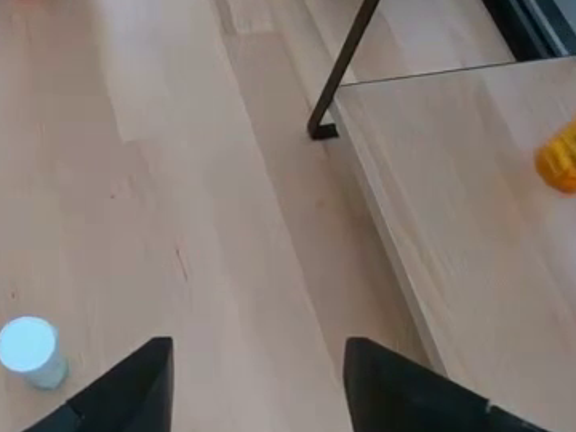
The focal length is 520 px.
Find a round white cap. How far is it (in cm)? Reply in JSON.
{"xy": [26, 340], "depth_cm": 23.8}
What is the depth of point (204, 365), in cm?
30.5
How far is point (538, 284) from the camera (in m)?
0.30
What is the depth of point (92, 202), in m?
0.34
